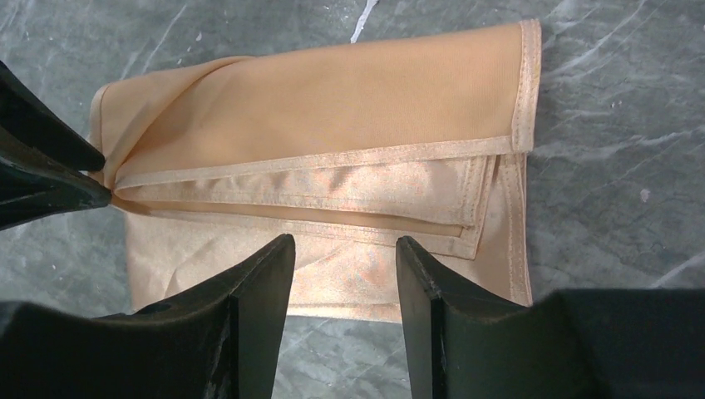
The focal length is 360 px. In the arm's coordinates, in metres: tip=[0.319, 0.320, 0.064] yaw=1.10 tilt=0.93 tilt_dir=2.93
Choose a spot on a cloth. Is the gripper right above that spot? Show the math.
Cloth: pixel (351, 145)
Going straight down, the gripper lands at: (376, 234)
Offset right in the picture ≈ -0.012 m
Offset up in the picture ≈ 0.046 m
Picture right, in the arm's axes = (cos(yaw), sin(yaw)) = (cos(1.10), sin(1.10)) = (0.454, 0.891)
Picture up, in the arm's axes = (-sin(yaw), cos(yaw)) = (-0.891, 0.454)
Move = offset right × picture right + offset up × picture up = -0.012 × (0.454, 0.891) + 0.046 × (-0.891, 0.454) = (-0.046, 0.010) m
New position = tip + move = (0.319, 0.320) + (-0.046, 0.010) = (0.273, 0.330) m
Length of the move = √((-0.046)² + 0.010²) = 0.047 m
Lined up (within 0.02 m)? 0.047 ≥ 0.02, so no
